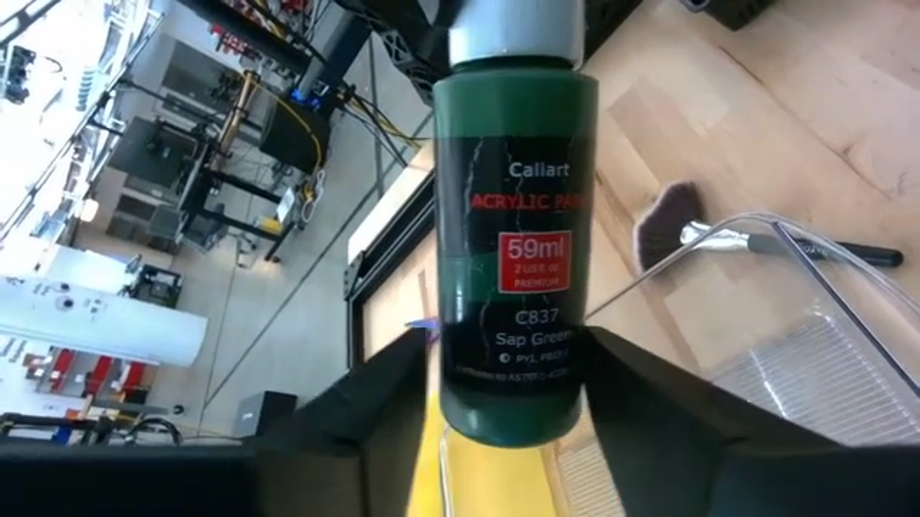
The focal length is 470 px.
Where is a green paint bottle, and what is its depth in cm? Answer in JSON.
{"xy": [513, 216], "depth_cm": 8.5}
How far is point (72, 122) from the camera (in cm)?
489.1
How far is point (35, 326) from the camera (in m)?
4.722
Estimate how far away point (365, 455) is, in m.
0.060
